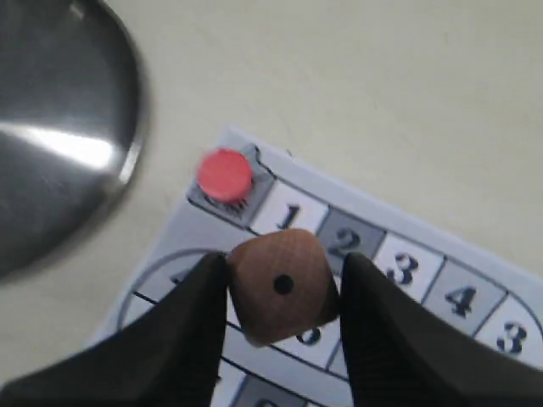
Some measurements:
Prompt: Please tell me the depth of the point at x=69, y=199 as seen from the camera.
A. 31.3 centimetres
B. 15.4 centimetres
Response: A. 31.3 centimetres

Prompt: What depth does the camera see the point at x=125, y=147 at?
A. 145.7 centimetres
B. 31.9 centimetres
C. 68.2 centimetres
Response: B. 31.9 centimetres

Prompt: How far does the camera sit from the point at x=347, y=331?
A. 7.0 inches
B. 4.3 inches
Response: B. 4.3 inches

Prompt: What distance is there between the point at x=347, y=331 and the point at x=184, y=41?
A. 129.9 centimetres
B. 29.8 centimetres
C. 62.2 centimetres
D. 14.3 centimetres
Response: B. 29.8 centimetres

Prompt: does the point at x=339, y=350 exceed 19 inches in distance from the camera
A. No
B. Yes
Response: A. No

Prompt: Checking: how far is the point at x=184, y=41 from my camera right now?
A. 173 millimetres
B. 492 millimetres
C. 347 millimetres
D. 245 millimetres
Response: C. 347 millimetres

